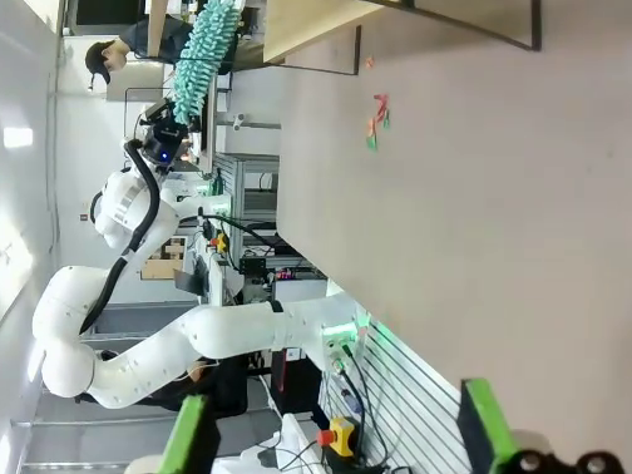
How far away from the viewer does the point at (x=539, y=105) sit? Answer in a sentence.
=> In this image, the depth of the point at (x=539, y=105) is roughly 38.0 cm.
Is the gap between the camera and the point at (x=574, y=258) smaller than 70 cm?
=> Yes
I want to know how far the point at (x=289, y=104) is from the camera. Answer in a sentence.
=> The estimated depth of the point at (x=289, y=104) from the camera is 104.2 cm.
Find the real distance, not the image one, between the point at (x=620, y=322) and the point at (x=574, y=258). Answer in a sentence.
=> The point at (x=620, y=322) and the point at (x=574, y=258) sit about 7.1 cm from each other.
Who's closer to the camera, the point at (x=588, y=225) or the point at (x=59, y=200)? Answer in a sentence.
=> Between the point at (x=59, y=200) and the point at (x=588, y=225), the nearer to the camera turns out to be the point at (x=588, y=225).
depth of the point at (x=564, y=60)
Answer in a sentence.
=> The z-distance from the camera to the point at (x=564, y=60) is 34.5 cm.
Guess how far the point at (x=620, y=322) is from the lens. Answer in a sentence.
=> From where the picture was taken, the point at (x=620, y=322) is about 30.5 cm away.
